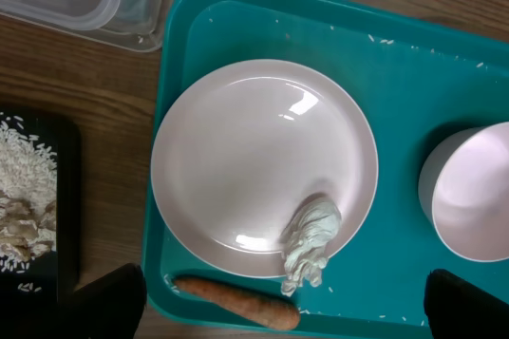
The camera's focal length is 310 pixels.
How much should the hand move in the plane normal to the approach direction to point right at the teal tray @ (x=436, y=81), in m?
0.131 meters to the right, then 0.026 meters up

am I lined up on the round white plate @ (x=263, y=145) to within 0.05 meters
yes

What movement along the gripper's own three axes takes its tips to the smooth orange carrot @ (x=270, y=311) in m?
0.015 meters to the left, then 0.172 meters down, then 0.130 meters forward

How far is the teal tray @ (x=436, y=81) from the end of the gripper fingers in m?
0.244 meters

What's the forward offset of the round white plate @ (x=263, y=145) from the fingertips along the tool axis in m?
0.177 meters

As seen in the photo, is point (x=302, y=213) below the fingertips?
no

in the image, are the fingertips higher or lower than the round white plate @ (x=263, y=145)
lower

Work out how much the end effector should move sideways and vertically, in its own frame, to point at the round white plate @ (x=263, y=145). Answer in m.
0.019 meters to the left, then 0.024 meters down

